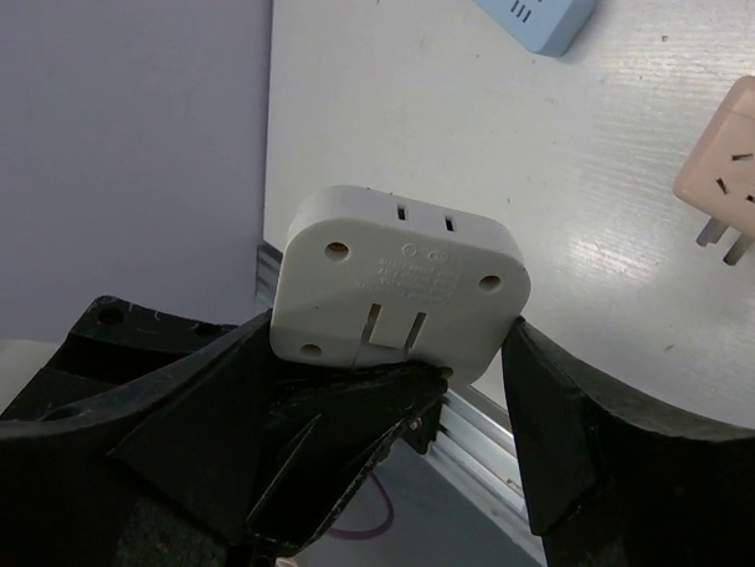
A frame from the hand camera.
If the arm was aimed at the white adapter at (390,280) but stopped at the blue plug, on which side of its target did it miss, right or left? right
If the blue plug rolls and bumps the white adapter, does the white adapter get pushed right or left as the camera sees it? left
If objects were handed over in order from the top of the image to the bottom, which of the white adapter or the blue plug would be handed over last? the white adapter
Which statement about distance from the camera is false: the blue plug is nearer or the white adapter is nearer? the blue plug is nearer
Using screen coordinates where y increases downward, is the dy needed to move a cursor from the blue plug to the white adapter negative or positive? positive
